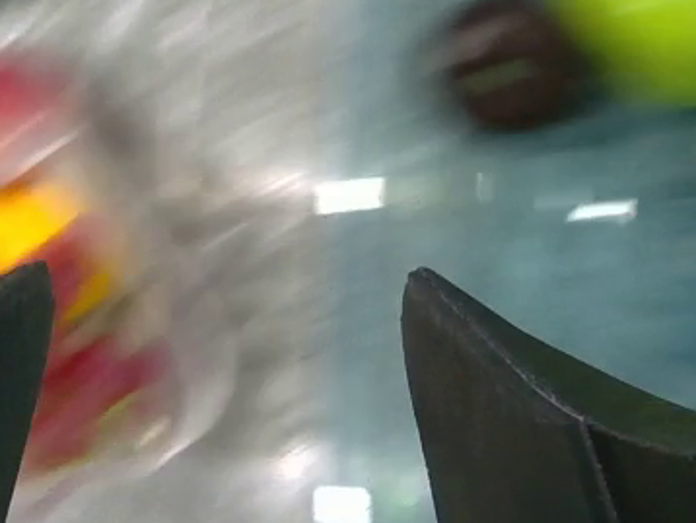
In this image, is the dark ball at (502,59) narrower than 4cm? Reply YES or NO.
NO

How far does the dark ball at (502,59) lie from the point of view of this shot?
28.2cm

